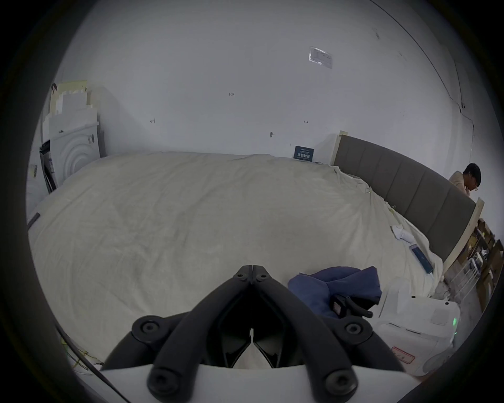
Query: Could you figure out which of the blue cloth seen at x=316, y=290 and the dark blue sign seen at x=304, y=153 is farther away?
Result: dark blue sign
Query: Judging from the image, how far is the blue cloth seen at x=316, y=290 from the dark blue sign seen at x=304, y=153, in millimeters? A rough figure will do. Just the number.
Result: 1176
